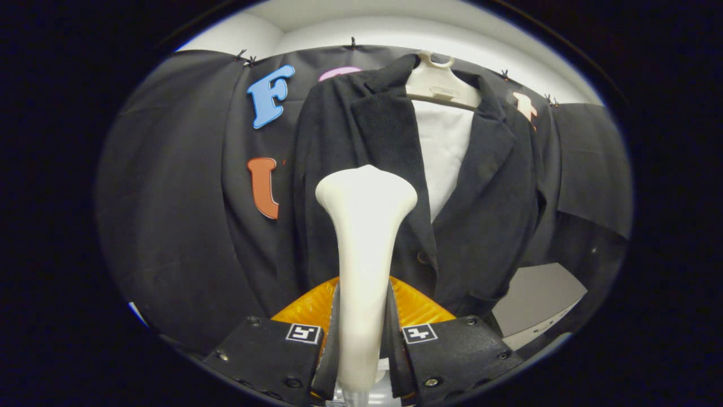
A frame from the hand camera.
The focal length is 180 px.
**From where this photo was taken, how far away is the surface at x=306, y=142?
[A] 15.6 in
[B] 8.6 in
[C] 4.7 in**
B

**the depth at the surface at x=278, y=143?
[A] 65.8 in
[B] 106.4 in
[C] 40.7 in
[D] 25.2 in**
D

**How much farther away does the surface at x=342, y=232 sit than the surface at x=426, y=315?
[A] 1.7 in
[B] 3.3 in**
A

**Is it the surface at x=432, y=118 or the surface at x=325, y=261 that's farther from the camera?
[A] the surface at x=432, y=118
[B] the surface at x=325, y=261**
B

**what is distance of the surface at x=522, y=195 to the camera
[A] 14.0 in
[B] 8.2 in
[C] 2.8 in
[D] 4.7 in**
B

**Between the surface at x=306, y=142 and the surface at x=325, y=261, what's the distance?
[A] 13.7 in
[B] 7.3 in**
B

